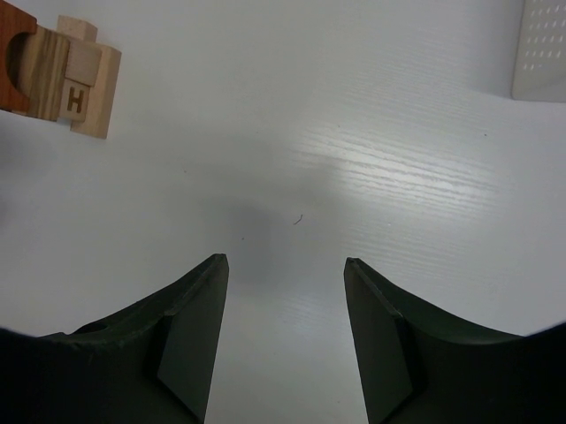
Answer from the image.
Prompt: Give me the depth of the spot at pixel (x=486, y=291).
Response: 0.284 m

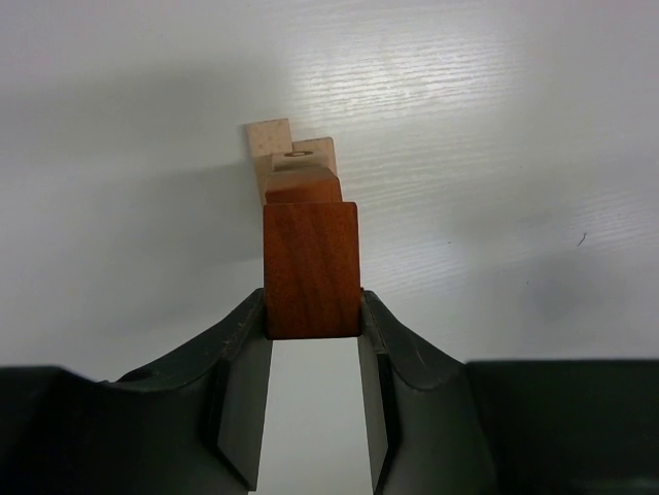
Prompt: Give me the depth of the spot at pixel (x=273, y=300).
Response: 0.128 m

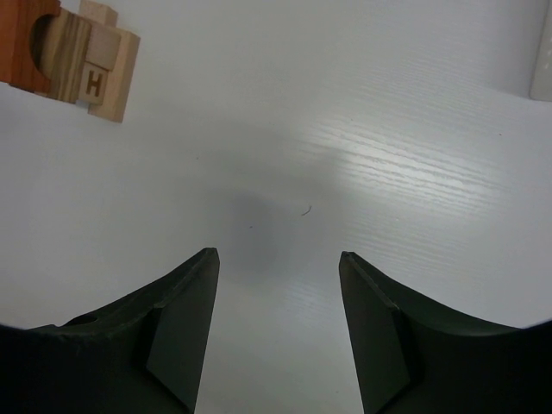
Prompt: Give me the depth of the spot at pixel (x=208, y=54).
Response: 0.282 m

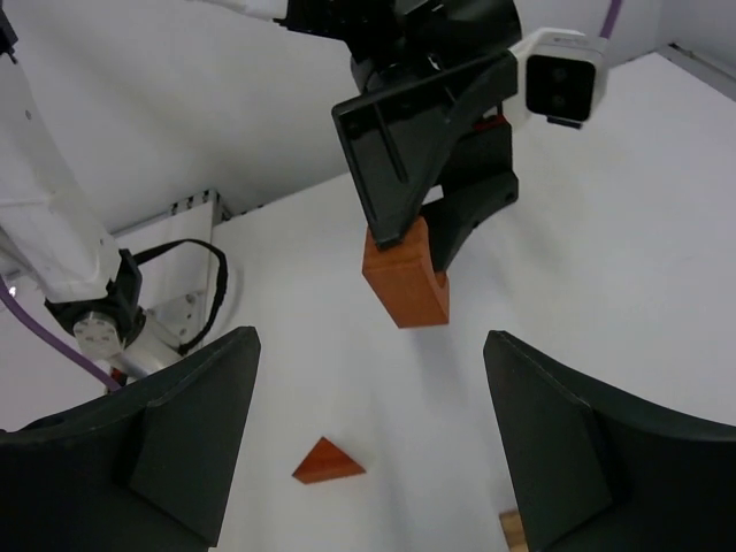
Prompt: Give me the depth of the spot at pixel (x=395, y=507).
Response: 0.364 m

